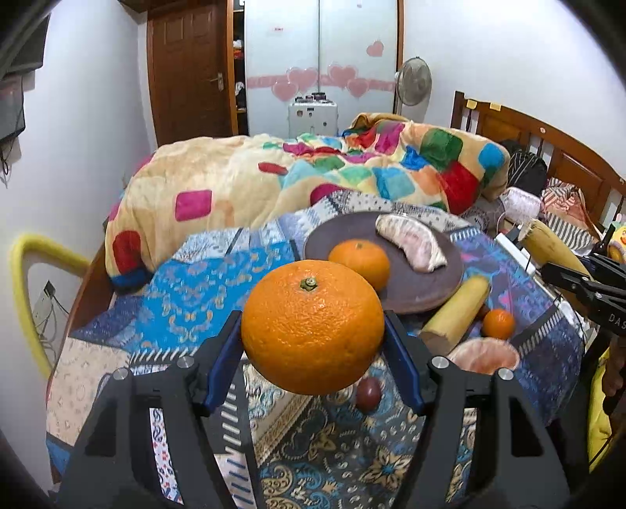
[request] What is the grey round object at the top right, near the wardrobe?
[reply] It is an electric fan.
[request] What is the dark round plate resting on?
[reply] A patterned patchwork cloth
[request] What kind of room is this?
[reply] Bedroom
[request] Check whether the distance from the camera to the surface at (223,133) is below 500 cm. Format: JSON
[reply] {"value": true}
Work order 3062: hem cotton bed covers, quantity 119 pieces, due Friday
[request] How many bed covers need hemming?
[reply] 119 pieces
